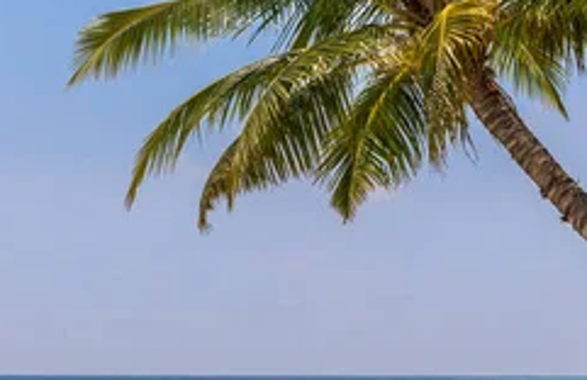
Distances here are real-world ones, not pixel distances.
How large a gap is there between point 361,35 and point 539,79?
3380 millimetres

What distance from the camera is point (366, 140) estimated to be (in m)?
11.1

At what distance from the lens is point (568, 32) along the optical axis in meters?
10.6

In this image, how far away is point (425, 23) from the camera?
409 inches

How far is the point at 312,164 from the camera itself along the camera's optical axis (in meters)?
11.4

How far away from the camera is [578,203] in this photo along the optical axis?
33.5ft

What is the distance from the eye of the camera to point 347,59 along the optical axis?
1004cm

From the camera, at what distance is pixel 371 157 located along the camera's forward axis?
12.1 m

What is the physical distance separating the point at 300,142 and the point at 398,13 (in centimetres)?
124

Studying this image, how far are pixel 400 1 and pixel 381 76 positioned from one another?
0.64 meters

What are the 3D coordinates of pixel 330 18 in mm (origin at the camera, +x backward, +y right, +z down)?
(-10664, 254, -1209)

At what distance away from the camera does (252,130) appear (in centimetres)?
1016

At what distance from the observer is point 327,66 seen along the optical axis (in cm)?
996

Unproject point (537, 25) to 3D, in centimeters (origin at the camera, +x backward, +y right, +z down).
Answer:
(-1035, 164, -111)

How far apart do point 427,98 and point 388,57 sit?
2.12 ft

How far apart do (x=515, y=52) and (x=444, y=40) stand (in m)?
1.76

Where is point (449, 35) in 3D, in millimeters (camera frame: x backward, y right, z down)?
(-9185, 934, -932)

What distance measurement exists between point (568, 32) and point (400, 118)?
4.37 ft
